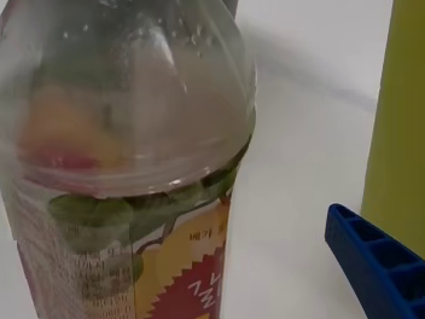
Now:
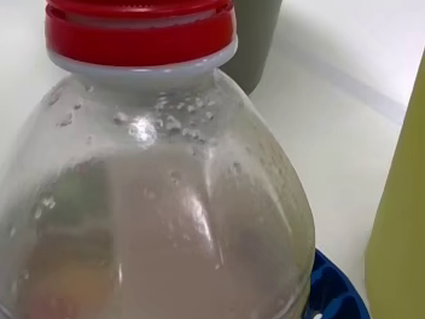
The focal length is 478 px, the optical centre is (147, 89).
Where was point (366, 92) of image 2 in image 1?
[332, 90]
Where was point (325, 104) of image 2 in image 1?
[292, 103]
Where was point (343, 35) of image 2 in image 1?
[300, 43]
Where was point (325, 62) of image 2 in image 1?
[286, 67]
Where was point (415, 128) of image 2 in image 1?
[404, 54]
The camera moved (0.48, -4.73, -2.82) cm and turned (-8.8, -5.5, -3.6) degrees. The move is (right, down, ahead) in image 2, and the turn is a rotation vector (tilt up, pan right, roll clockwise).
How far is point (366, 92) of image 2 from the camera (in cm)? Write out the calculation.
Same point in image 1: (332, 90)
Lens distortion: small
Corrected for the turn = (332, 90) rotated by (8.8, 5.5, 3.6) degrees = (391, 28)
Parallax in y = 28 - 92 = -64 px
Pixels from centre = 28 - 89 = -61 px
Depth = (focal length × move down - pixels from centre × move ahead) / parallax = (478 × (-4.73) - (-61) × (-2.82)) / (-64) = (-2260.94 - 172.02) / (-64) = -2432.96 / (-64) = 38.0 cm
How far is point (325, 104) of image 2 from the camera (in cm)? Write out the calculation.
Same point in image 1: (292, 103)
Lens distortion: small
Corrected for the turn = (292, 103) rotated by (8.8, 5.5, 3.6) degrees = (346, 39)
Parallax in y = 39 - 104 = -65 px
Pixels from centre = 39 - 89 = -50 px
Depth = (focal length × move down - pixels from centre × move ahead) / parallax = (478 × (-4.73) - (-50) × (-2.82)) / (-65) = (-2260.94 - 141) / (-65) = -2401.94 / (-65) = 37.0 cm
